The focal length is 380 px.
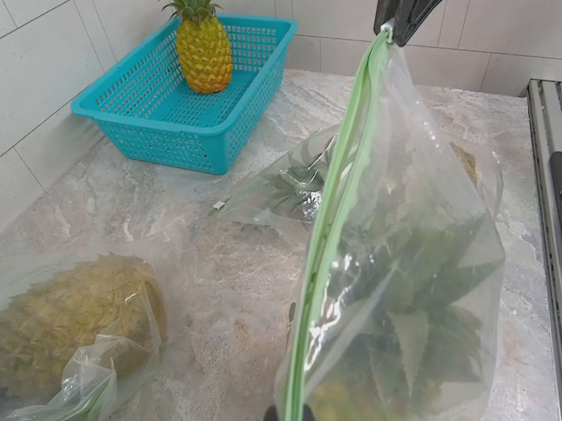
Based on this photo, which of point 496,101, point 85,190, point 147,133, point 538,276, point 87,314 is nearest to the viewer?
point 87,314

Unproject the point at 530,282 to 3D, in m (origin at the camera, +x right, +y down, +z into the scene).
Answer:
(0.285, 0.077, 0.424)

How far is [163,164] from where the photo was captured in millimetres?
615

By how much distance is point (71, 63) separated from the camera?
0.609m

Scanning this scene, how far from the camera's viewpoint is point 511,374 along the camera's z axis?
14.32 inches

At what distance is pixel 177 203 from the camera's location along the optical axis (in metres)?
0.557

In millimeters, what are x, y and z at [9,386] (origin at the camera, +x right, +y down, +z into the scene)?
(-223, 135, 324)

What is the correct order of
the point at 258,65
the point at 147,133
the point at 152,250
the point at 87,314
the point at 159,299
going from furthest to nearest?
the point at 258,65
the point at 147,133
the point at 152,250
the point at 159,299
the point at 87,314

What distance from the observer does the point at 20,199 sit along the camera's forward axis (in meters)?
0.576

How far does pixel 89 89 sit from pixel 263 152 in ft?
0.905

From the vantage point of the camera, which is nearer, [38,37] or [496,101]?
[38,37]

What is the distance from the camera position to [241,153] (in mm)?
620

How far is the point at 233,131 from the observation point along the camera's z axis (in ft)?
1.798

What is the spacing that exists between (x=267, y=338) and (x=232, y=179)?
250 mm

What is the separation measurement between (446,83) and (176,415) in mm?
708

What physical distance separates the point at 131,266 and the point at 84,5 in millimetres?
465

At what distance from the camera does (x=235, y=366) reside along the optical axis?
39.4 centimetres

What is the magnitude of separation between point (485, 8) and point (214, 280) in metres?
0.622

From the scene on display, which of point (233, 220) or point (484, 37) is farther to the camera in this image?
point (484, 37)

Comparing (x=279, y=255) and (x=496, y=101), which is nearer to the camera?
(x=279, y=255)

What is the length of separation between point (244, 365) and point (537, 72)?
69.7cm

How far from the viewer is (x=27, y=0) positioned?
1.742 feet

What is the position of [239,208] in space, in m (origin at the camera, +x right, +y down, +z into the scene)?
(-0.059, -0.002, 0.535)
